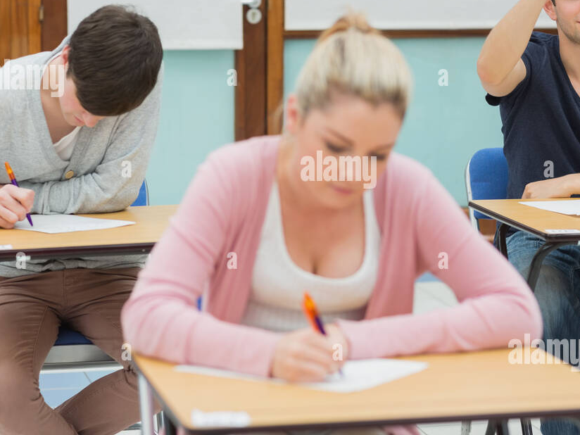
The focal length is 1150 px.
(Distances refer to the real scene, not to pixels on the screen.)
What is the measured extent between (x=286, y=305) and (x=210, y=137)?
358 cm

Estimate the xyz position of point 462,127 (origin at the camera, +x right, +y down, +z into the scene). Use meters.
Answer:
(0.82, -0.43, 5.43)

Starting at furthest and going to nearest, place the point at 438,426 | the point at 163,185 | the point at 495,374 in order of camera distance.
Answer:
the point at 163,185 → the point at 438,426 → the point at 495,374

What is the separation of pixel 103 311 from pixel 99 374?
3.90 feet

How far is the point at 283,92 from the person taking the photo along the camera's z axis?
5.17 m

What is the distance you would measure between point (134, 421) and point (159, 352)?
1.16 meters

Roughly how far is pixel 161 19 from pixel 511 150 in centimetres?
248

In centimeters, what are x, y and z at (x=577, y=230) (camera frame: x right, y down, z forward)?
(59, 3, 233)

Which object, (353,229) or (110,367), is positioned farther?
(110,367)

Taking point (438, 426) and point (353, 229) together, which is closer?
point (353, 229)

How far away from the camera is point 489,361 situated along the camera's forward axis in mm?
1619

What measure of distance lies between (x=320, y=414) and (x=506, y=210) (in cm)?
134

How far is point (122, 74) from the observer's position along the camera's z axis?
2.36 m

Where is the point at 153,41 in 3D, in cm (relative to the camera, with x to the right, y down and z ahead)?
(-28, -37, 240)

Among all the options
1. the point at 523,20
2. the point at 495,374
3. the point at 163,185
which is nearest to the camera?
the point at 495,374

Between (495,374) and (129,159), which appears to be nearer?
(495,374)

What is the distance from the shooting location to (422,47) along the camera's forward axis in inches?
211

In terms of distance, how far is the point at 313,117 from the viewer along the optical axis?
1638mm

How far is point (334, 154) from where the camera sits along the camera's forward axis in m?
1.64

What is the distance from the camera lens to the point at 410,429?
68.4 inches

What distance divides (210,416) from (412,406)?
9.8 inches

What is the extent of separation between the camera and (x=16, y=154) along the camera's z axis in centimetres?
259

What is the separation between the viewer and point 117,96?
2.38 meters
